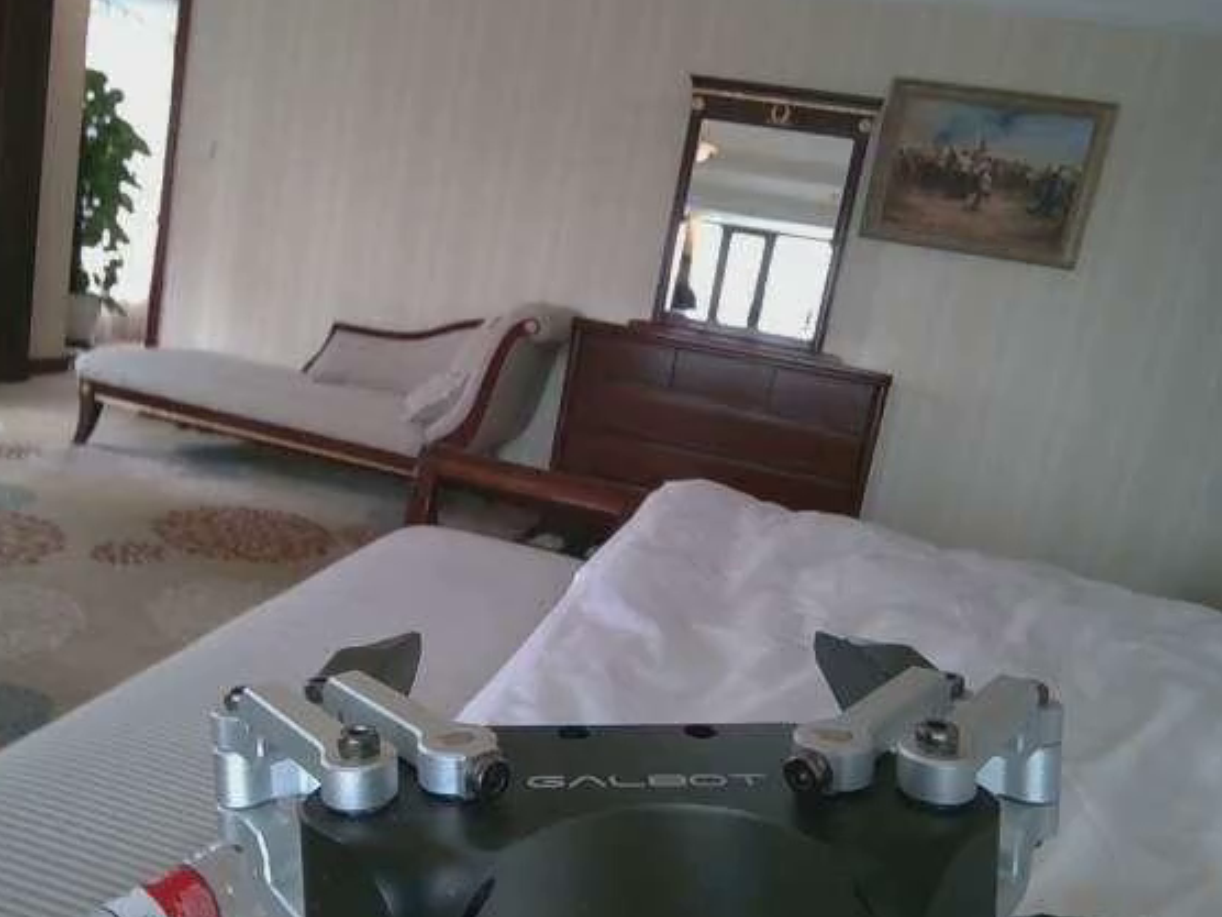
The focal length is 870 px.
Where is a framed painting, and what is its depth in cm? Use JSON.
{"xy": [981, 170], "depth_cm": 321.9}
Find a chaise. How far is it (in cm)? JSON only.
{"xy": [381, 394], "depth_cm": 358.3}
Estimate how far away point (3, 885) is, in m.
0.649
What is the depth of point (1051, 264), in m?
3.214
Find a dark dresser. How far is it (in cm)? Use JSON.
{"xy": [664, 401], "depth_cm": 313.8}
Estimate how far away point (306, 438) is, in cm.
309.5
